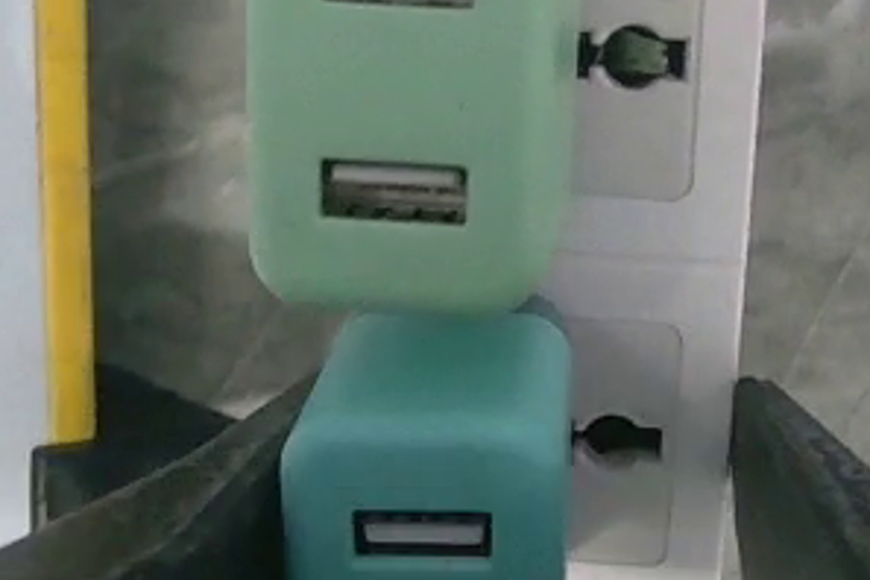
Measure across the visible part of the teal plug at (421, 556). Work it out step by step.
True size ≈ 2.6 cm
Endpoints: (288, 556), (566, 556)
Size in the image = 566 − 288 = 278 px
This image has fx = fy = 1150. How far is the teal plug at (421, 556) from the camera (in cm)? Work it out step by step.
Distance = focal length × true size ÷ size in the image = 1150 × 2.6 ÷ 278 = 10.8 cm
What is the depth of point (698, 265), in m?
0.141
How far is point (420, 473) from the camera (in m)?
0.104
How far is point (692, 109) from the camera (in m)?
0.138
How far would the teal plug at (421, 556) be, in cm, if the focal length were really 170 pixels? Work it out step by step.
Distance = focal length × true size ÷ size in the image = 170 × 2.6 ÷ 278 = 1.6 cm
